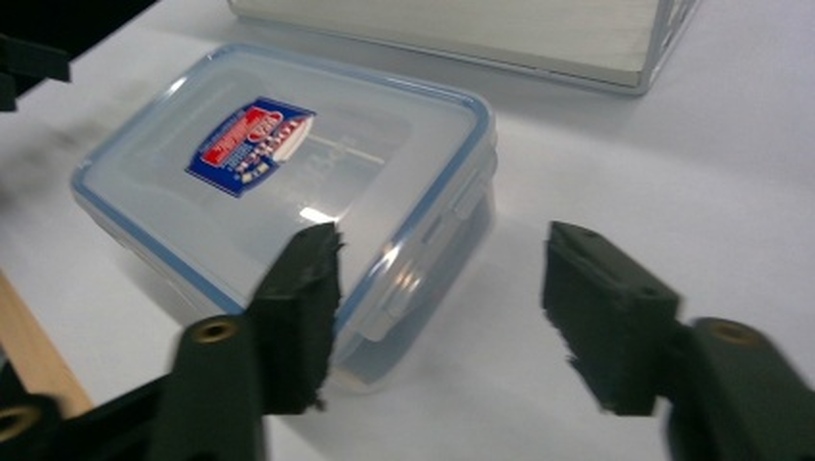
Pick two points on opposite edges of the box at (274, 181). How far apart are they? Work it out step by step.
True span ≈ 19.4 cm
Endpoints: (133, 119), (462, 264)
Span in pixels = sqrt((462 - 133)^2 + (264 - 119)^2) = 360 px
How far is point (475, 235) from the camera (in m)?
0.218
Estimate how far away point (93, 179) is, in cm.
20.9
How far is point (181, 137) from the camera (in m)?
0.206
